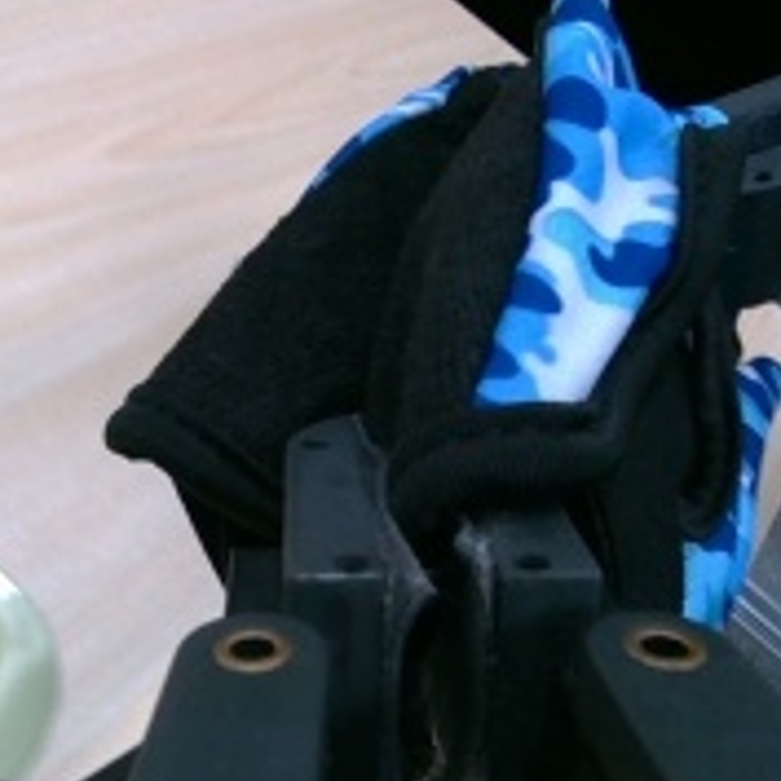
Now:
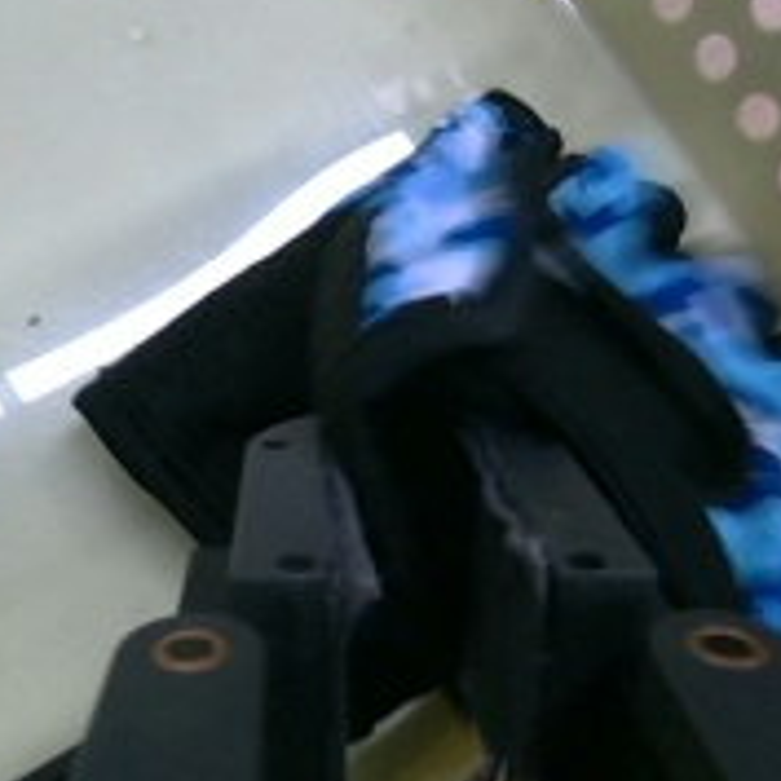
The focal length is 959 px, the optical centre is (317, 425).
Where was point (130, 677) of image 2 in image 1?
on the gripper
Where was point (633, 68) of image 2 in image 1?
out of view
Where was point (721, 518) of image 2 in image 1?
on the gripper
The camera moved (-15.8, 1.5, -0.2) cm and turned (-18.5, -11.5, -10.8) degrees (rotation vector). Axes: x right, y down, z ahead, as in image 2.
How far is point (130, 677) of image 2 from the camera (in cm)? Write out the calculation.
Match in image 1: it moves with the camera, so can't triangulate
Estimated depth ≈ 6.6 cm
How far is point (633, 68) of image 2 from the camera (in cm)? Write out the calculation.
Match in image 1: out of view, so can't triangulate
Estimated depth ≈ 21.0 cm
